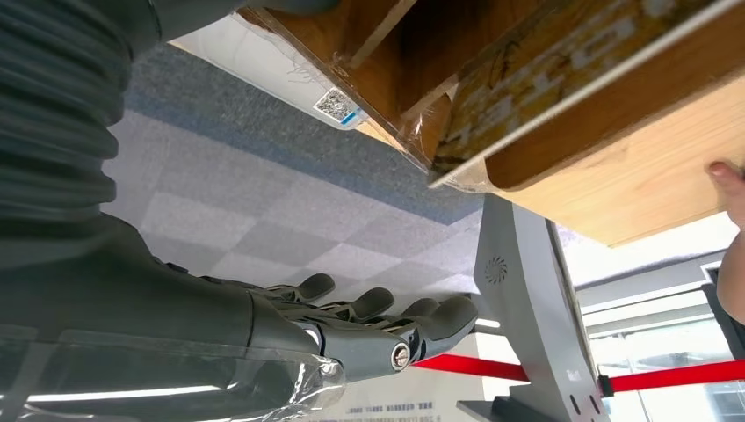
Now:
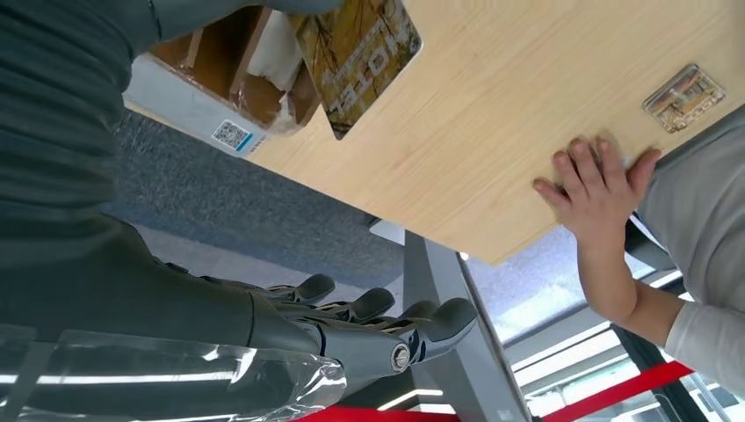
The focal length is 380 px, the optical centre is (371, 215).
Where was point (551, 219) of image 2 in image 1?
[712, 204]
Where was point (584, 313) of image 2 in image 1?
[672, 269]
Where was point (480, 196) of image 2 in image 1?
[627, 177]
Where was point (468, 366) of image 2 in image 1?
[541, 321]
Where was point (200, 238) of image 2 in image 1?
[279, 160]
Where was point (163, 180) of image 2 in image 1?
[245, 100]
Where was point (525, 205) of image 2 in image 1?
[683, 189]
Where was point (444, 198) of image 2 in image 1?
[579, 177]
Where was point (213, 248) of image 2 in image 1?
[290, 170]
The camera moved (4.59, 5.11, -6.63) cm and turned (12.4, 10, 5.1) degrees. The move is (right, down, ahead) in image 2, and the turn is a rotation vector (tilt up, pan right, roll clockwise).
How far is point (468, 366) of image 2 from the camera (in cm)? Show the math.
Match in image 1: (541, 321)
Lens distortion: small
Without the rotation = (541, 321) rotated by (-12.4, -10, -5.1) degrees = (489, 393)
Shift in y = 393 - 366 = 27 px
Pixels from centre = 393 - 215 = 178 px
Depth = (focal length · move down - pixels from centre · move ahead) / shift = (380 · 5.11 - 178 · (-6.63)) / 27 = (1941.8 - (-1180.14)) / 27 = 3121.94 / 27 = 115.6 cm
